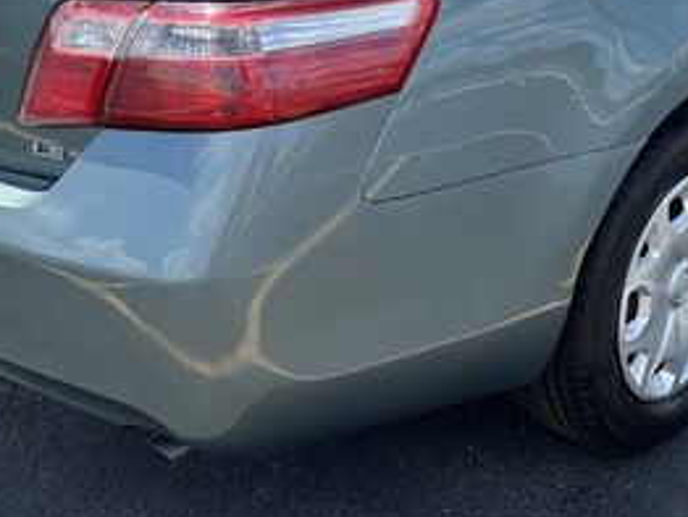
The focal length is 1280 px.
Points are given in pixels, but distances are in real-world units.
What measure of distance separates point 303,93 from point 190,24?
188mm

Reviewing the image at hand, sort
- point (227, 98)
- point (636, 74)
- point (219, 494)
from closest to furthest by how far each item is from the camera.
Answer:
point (227, 98)
point (636, 74)
point (219, 494)

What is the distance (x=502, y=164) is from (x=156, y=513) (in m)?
1.07

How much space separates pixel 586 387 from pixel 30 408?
1.29 m

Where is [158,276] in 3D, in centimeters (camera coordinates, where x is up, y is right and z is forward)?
(-2, -26, 188)

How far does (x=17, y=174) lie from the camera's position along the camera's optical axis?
208 centimetres

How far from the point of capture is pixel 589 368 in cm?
244

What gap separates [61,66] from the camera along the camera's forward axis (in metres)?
1.96

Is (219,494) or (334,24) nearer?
(334,24)

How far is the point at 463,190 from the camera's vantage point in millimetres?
2050

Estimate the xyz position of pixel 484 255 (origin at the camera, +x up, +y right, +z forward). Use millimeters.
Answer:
(5, 234, 2127)

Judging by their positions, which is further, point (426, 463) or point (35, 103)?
point (426, 463)

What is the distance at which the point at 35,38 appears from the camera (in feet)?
6.51

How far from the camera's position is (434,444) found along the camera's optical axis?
281cm

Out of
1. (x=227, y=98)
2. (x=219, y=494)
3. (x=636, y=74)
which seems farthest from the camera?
(x=219, y=494)

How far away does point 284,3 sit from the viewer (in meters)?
1.86

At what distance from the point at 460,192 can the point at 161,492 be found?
1.04 meters

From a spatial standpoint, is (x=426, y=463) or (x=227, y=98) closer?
(x=227, y=98)

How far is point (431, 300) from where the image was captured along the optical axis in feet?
6.89

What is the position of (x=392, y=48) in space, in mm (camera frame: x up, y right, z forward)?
(318, 73, 1929)

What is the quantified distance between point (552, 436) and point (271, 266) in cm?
113

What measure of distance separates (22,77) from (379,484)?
1.16 metres

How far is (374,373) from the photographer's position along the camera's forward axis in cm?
212
